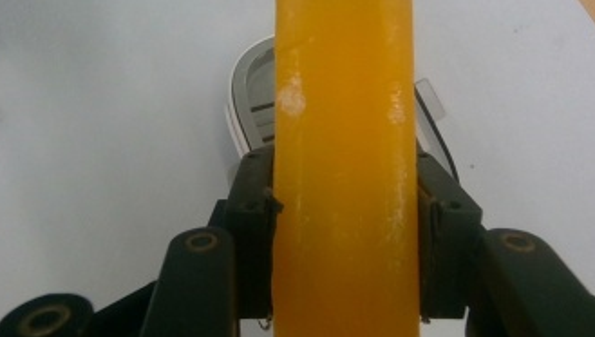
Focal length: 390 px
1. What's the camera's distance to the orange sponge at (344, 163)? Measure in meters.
about 0.082 m
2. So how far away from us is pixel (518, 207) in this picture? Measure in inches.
about 9.1 in
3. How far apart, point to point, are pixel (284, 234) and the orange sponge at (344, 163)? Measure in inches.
about 0.8 in
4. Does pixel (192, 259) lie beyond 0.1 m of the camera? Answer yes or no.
no
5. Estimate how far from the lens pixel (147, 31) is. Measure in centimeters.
about 24.3 cm
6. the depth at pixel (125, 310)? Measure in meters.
about 0.066 m
